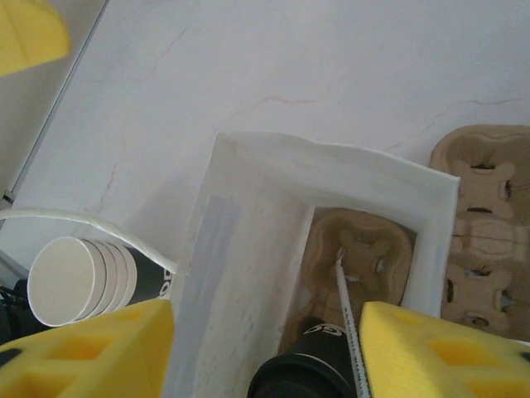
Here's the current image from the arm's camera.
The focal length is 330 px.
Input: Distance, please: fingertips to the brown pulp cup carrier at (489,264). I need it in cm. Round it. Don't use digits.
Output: Thirty centimetres
